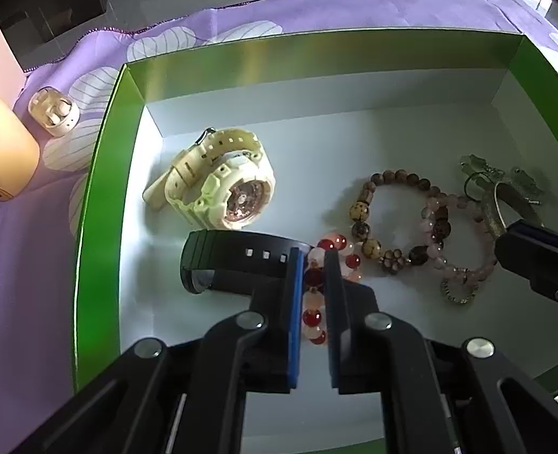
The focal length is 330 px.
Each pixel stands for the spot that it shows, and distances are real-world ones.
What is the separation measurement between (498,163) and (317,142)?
134 millimetres

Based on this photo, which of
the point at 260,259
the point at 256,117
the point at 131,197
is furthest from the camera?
the point at 256,117

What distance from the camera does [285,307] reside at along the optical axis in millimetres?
92

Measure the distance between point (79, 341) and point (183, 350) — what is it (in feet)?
0.193

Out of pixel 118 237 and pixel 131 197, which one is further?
pixel 131 197

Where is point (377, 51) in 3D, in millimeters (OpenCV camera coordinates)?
(59, -105, 174)

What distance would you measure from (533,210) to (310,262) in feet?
0.531

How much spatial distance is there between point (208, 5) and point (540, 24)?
1177 millimetres

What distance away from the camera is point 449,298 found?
6.52 inches

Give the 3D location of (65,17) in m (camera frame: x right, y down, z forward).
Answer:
(-1.033, -0.890, 1.057)

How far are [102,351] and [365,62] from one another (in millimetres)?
212

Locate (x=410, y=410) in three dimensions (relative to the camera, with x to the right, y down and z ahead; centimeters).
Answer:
(2.4, 3.7, 5.4)

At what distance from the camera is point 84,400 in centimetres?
5.6

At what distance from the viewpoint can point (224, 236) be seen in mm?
142

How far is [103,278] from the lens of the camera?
134 millimetres

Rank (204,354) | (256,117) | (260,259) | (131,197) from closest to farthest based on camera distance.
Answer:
(204,354) < (260,259) < (131,197) < (256,117)

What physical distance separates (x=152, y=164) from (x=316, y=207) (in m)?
0.112

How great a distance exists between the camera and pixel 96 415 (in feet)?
0.184

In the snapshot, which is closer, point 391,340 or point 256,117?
point 391,340

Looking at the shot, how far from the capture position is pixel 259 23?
0.914ft

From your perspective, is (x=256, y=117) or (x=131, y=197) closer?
(x=131, y=197)

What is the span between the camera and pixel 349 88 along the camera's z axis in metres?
0.201

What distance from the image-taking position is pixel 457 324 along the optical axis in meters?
0.161
